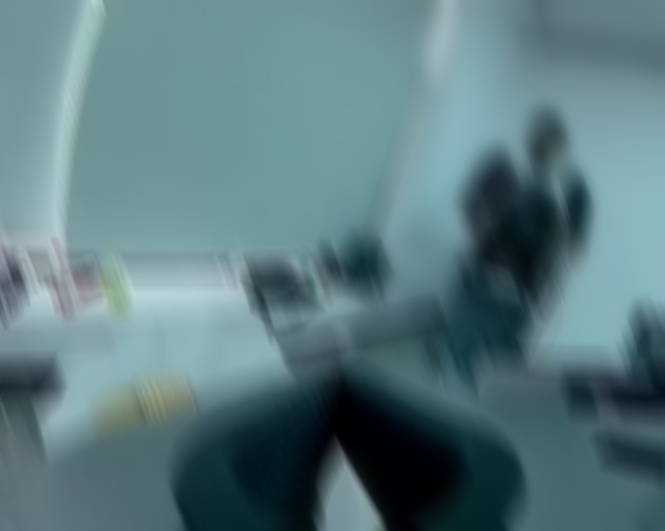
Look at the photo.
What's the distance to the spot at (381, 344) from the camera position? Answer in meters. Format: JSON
{"estimate_m": 2.03}
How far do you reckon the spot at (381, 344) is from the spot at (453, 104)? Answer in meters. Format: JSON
{"estimate_m": 1.69}
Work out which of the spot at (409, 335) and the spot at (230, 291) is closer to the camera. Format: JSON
{"estimate": "spot at (230, 291)"}
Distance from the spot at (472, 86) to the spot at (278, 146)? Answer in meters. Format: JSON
{"estimate_m": 1.41}
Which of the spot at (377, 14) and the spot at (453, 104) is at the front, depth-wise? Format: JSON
{"estimate": "spot at (377, 14)"}
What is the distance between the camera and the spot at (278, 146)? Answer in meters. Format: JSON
{"estimate_m": 1.23}
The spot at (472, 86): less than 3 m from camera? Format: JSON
{"estimate": true}
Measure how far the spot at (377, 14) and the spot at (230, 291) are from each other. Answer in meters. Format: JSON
{"estimate_m": 1.62}
